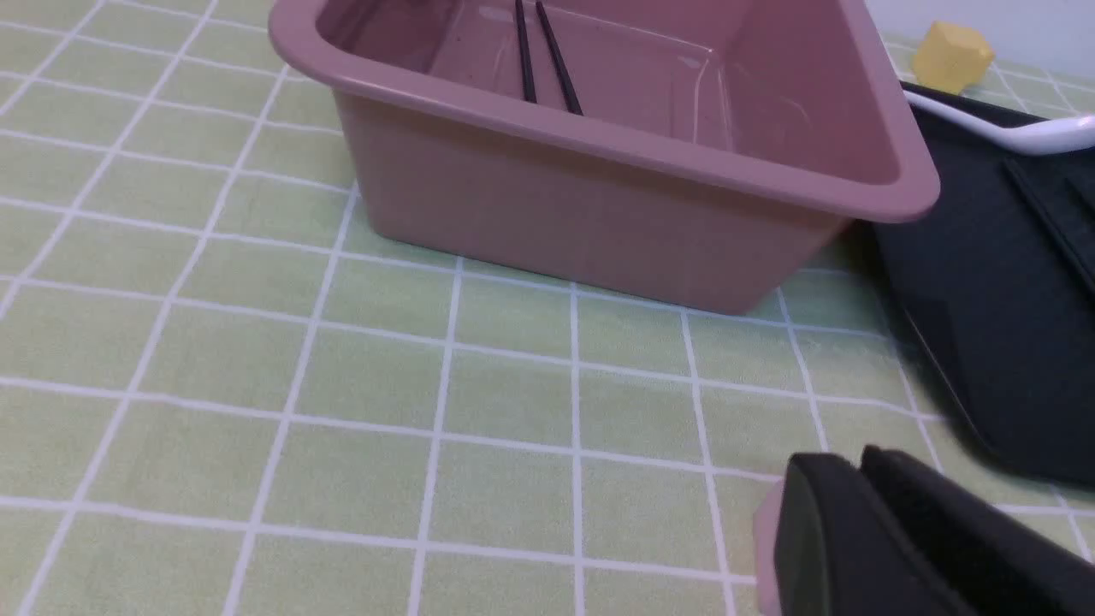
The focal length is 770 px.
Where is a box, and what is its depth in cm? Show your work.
Pixel: (600, 188)
Edges: (352, 156), (929, 156)
Apparent size = 929 − 352 = 577 px
Physical size ≈ 20.2 cm
Distance from the camera = focal length × physical size ÷ apparent size = 770 × 20.2 ÷ 577 = 27.0 cm
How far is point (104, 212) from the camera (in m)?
0.287
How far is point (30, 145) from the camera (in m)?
0.303
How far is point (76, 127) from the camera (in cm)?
31.5
